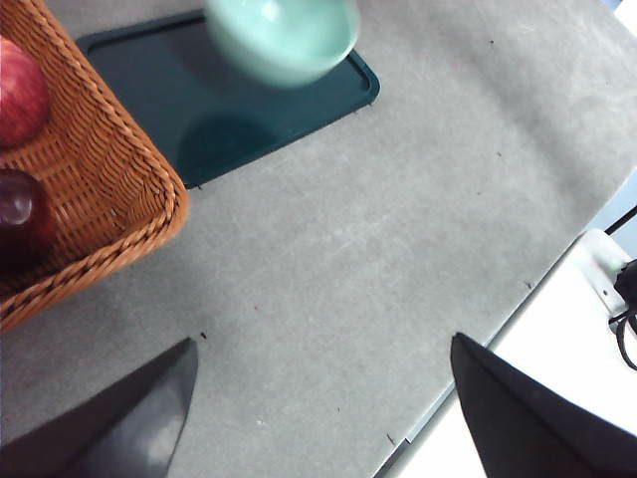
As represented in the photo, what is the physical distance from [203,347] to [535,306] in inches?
12.59

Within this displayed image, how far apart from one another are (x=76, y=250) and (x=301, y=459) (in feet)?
0.692

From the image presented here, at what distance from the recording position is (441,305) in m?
0.410

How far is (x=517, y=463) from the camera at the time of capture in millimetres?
88

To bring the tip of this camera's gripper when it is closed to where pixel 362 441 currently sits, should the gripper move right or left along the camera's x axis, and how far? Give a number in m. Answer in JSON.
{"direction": "right", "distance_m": 0.026}

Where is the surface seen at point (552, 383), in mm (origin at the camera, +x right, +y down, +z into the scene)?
(207, 132, 416)

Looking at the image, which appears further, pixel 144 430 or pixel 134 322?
pixel 134 322

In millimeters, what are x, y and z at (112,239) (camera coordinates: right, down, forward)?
(-152, 0, 323)

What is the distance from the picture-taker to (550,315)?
44.9cm

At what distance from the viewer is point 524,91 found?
603 mm

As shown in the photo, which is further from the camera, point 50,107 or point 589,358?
point 589,358

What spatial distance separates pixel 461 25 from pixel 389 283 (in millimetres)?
414

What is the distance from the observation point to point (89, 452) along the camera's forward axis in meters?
0.076

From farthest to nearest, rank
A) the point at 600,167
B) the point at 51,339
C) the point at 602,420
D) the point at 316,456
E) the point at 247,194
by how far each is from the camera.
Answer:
the point at 600,167 > the point at 247,194 > the point at 316,456 > the point at 51,339 > the point at 602,420

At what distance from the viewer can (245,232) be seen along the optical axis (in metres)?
0.372

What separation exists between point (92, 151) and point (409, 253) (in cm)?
27.4

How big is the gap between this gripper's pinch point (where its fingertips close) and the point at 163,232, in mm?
192

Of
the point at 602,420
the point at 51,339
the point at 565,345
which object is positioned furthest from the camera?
the point at 565,345

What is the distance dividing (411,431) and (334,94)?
328mm

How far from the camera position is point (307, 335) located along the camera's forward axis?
1.159 ft

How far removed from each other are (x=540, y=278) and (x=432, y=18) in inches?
14.40

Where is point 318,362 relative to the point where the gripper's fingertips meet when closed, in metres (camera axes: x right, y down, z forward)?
(-0.007, 0.065, 0.224)

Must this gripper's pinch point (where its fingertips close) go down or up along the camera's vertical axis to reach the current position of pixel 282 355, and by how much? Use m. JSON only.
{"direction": "down", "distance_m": 0.057}

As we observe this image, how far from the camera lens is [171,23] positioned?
0.431 m

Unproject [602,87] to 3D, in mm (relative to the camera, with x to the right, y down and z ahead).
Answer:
(417, -230, 684)

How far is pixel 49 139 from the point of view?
33.5 cm

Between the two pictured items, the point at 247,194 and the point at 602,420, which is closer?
the point at 602,420
